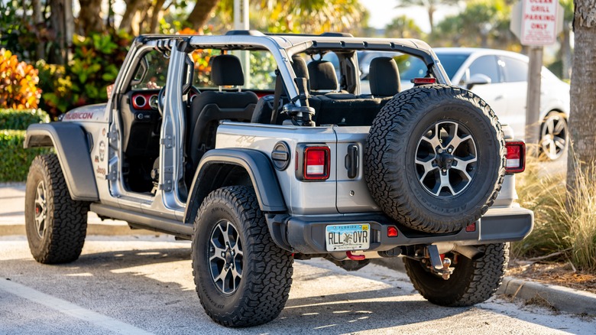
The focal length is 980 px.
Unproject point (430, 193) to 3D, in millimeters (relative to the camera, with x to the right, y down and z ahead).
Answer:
(741, 147, 5469)

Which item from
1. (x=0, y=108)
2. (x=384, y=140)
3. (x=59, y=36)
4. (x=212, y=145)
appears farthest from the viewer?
(x=59, y=36)

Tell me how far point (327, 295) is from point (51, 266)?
2401 millimetres

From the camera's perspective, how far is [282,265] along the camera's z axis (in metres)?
5.68

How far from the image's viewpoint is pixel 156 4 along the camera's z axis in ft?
58.9

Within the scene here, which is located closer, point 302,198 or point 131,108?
point 302,198

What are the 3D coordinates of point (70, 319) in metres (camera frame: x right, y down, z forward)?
(-1.41, 0.94, 6.05)

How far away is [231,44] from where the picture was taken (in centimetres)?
654

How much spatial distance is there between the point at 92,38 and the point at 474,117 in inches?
447

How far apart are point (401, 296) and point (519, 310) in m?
0.86

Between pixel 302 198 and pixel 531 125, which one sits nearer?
pixel 302 198

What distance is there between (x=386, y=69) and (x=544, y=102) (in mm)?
8245

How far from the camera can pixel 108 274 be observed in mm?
7609

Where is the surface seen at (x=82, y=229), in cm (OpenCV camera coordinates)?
(-174, 50, 787)

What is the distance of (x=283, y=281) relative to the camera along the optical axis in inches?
224

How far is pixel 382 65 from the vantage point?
664 cm

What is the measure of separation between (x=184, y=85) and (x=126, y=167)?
0.99m

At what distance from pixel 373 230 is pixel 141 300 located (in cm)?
196

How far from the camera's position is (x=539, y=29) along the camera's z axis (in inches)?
403

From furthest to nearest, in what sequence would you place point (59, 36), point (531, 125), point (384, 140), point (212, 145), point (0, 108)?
point (59, 36)
point (0, 108)
point (531, 125)
point (212, 145)
point (384, 140)

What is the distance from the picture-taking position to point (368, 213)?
18.4ft

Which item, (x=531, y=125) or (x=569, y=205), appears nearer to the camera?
(x=569, y=205)

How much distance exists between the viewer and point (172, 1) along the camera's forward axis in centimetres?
1858
